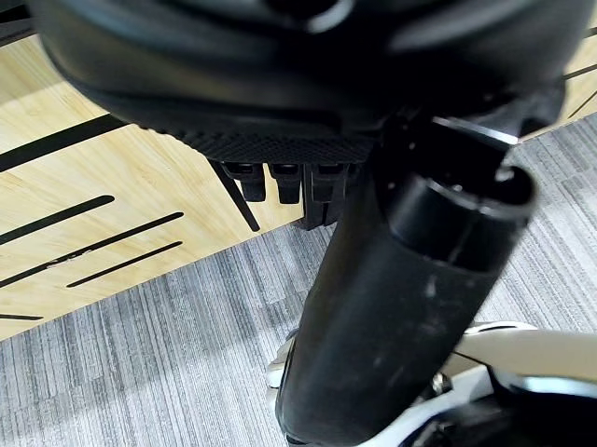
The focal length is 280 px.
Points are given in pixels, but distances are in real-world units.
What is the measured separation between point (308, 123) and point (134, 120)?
0.123ft

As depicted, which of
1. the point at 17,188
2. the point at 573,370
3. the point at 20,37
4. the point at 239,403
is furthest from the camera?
the point at 239,403

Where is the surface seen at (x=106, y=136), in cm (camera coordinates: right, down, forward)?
(-17.5, -8.6, 24.0)

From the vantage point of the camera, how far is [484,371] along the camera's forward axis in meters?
0.12

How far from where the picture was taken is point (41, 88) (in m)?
0.18

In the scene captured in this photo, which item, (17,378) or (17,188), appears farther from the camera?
(17,378)

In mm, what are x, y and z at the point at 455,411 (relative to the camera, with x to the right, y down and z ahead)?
(59, 73, 118)

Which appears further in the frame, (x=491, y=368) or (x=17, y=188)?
(x=17, y=188)

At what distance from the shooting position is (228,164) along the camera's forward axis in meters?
0.12

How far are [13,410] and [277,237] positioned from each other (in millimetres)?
745

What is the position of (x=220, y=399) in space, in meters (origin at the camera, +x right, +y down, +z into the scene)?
(-0.210, 0.374, 0.647)

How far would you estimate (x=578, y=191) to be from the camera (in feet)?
2.43

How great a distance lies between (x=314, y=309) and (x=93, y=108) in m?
0.24

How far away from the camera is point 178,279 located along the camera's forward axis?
729mm

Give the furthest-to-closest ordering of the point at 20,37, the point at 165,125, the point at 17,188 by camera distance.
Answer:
the point at 17,188
the point at 20,37
the point at 165,125

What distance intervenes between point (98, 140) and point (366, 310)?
281 millimetres

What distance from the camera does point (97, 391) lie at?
2.162ft

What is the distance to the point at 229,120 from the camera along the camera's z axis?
0.06m

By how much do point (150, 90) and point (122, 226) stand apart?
393mm

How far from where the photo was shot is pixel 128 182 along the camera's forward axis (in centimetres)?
30.1

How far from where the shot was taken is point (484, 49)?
0.147 ft

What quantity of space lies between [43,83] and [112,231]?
9.28 inches

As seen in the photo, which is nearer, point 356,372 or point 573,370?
point 356,372
